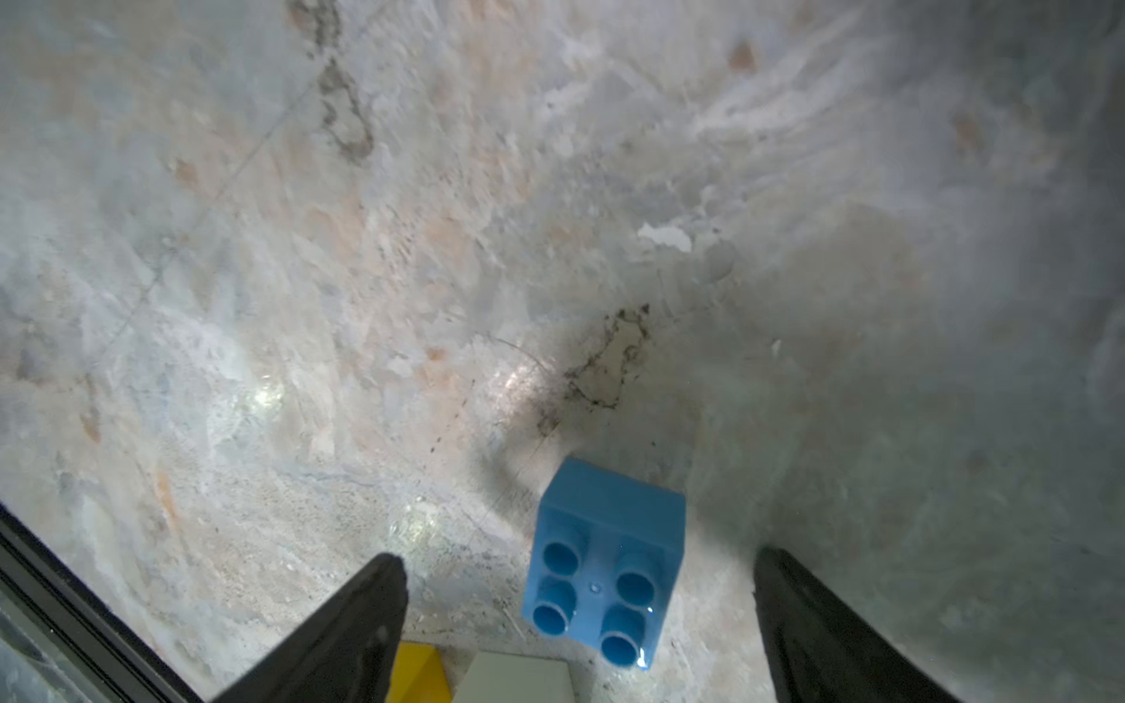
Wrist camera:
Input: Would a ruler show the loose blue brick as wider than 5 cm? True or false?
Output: False.
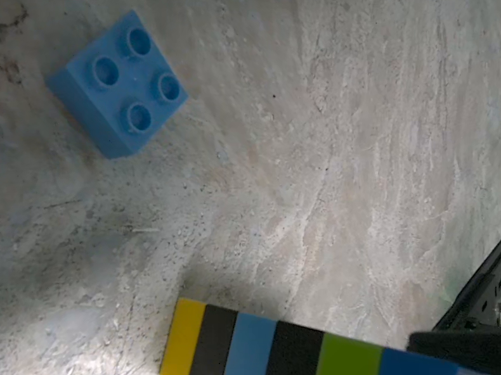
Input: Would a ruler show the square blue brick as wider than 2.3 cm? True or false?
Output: True.
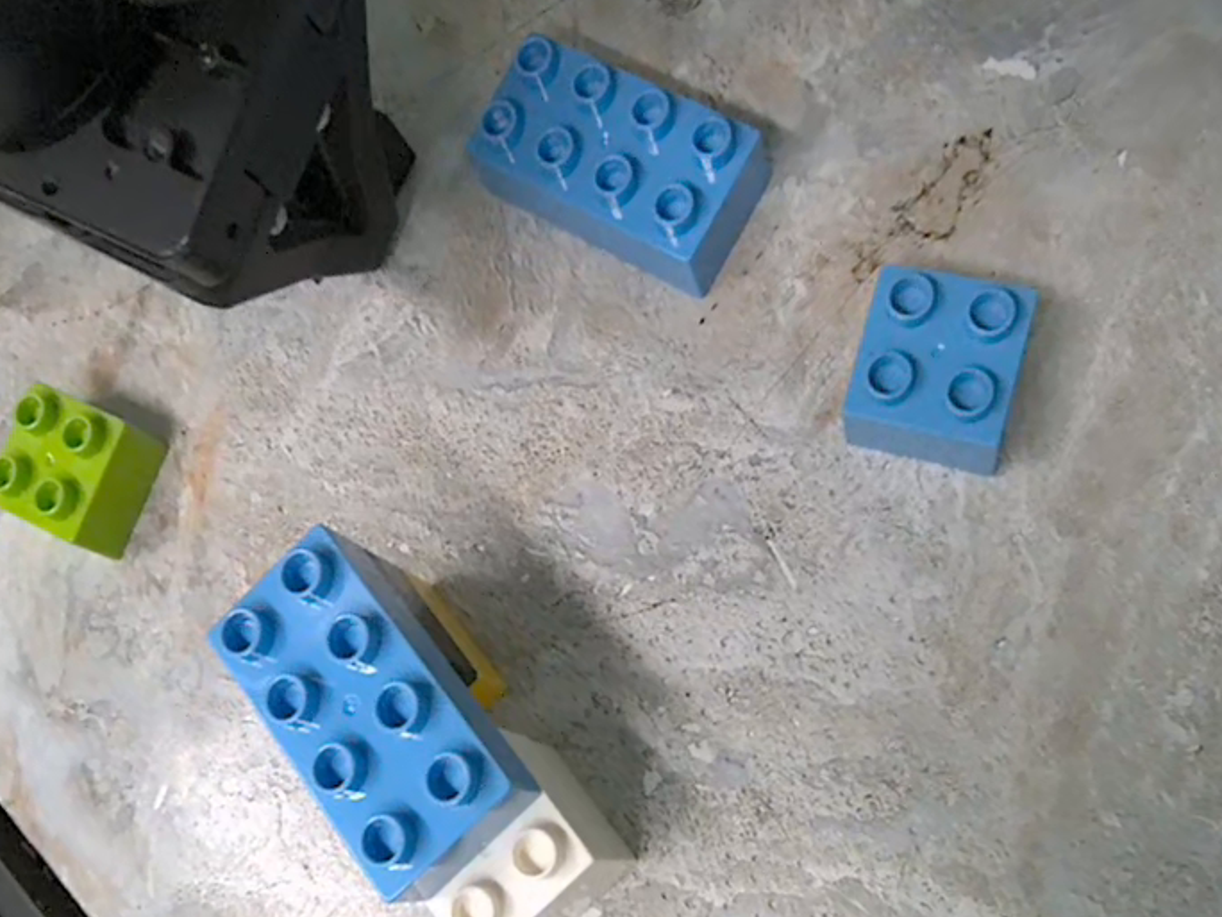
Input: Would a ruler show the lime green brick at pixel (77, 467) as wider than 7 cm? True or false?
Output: False.
